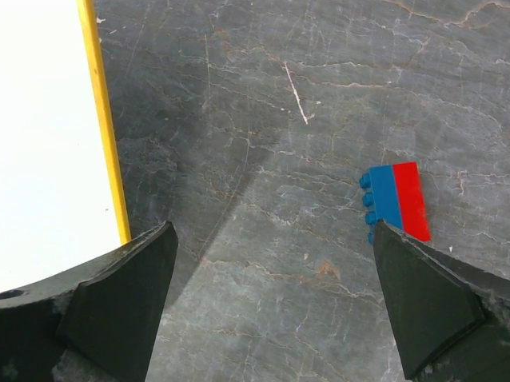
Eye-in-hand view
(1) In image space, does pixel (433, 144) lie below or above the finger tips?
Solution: above
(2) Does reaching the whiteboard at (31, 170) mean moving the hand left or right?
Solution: left
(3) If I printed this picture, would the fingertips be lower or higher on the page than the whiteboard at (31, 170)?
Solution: lower
